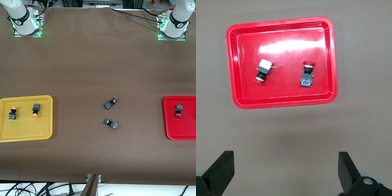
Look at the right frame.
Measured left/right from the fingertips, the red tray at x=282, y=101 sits 3.7 centimetres to the left.
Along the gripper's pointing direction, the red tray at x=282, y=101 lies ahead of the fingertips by 39.7 centimetres.
